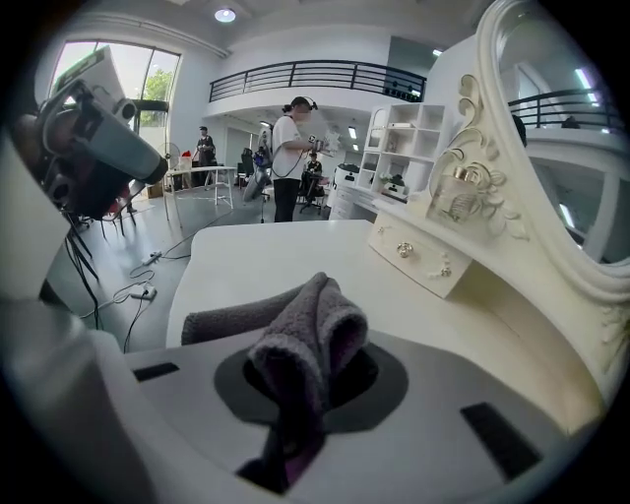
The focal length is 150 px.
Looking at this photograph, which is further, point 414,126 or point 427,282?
point 414,126

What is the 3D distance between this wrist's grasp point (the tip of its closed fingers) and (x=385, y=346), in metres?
0.09

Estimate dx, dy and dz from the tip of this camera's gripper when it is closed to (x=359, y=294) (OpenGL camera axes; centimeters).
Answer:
(6.2, -0.2, -6.4)

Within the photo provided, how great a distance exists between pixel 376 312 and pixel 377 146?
6.925 feet

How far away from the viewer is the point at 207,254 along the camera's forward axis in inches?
7.15

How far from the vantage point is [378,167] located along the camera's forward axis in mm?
1666

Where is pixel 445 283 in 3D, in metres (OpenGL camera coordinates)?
(0.190, -0.050, -0.170)

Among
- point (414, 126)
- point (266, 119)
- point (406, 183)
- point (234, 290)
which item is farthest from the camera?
point (266, 119)

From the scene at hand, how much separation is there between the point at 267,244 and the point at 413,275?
0.782ft

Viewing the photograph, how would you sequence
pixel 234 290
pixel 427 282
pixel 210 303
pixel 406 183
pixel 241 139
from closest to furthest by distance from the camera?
pixel 210 303 → pixel 234 290 → pixel 427 282 → pixel 406 183 → pixel 241 139

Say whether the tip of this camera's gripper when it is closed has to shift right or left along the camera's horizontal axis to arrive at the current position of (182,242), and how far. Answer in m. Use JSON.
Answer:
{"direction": "left", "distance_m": 1.506}

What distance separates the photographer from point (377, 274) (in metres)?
0.21

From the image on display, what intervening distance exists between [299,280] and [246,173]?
135.33 inches

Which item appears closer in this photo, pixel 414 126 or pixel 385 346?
pixel 385 346

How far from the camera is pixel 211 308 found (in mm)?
117

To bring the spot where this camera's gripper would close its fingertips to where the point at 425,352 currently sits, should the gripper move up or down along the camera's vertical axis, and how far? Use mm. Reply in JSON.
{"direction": "down", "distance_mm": 49}

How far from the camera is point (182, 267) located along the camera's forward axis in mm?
1086

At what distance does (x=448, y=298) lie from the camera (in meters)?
0.18

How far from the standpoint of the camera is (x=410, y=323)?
0.457 feet

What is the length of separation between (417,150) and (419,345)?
1.91 meters

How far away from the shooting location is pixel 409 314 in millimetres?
150

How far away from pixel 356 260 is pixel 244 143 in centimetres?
617.4

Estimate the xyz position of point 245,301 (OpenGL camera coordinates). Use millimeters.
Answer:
(-67, -52, -134)

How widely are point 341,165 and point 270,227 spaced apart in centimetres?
267.1

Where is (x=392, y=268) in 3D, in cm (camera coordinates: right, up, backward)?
(13.2, -3.2, -23.2)

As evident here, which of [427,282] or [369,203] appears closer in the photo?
[427,282]

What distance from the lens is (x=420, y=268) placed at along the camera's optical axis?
0.642 ft
